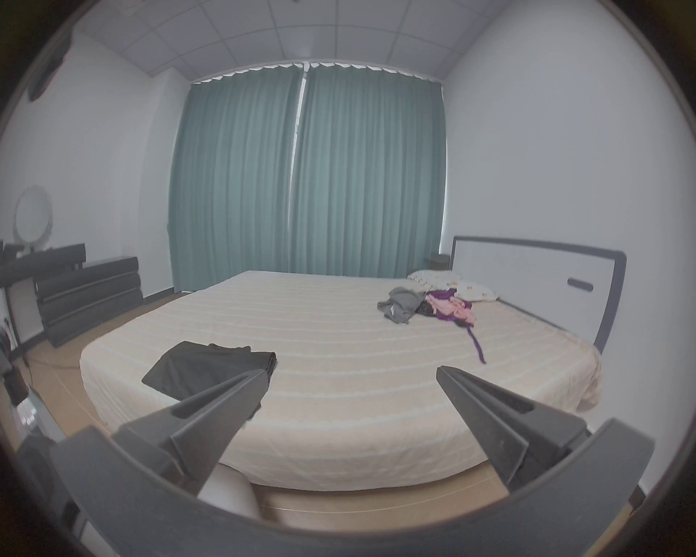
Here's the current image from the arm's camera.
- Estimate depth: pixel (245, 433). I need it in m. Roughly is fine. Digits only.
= 0.27
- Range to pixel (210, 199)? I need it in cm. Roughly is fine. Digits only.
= 175
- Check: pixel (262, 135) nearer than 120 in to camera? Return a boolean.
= true
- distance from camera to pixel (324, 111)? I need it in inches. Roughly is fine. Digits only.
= 63
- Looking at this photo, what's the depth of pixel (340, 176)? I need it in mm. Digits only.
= 1787
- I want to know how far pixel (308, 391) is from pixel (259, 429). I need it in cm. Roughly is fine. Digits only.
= 13
